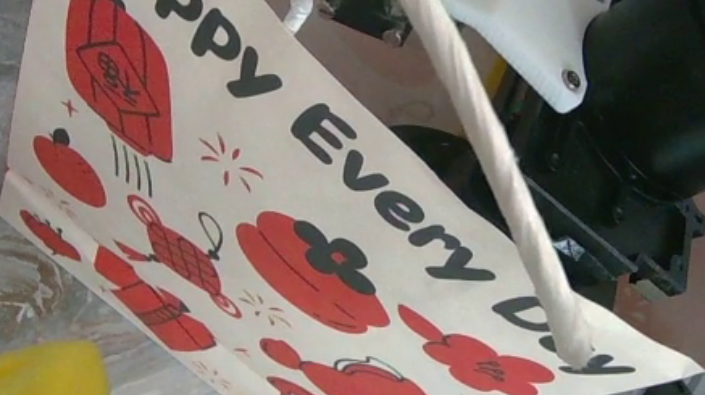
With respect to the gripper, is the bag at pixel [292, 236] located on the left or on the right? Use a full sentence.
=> The lateral correction needed for the bag at pixel [292, 236] is to the left.
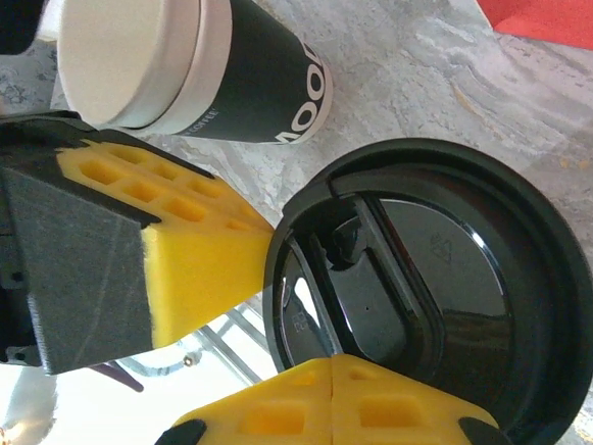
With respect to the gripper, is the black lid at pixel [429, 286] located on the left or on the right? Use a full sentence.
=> The lateral correction needed for the black lid at pixel [429, 286] is to the right.
